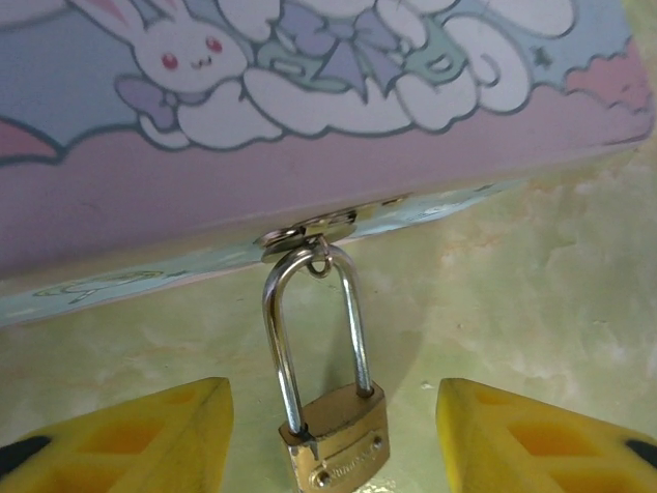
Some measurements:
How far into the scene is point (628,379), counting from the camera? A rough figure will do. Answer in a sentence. The distance between the lens and point (628,379) is 7 in.
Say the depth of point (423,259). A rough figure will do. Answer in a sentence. The photo places point (423,259) at a depth of 6 in.
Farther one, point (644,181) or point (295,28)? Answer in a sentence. Out of point (644,181) and point (295,28), the one further from the camera is point (644,181).
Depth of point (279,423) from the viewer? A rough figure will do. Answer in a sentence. The estimated depth of point (279,423) from the camera is 5 in.
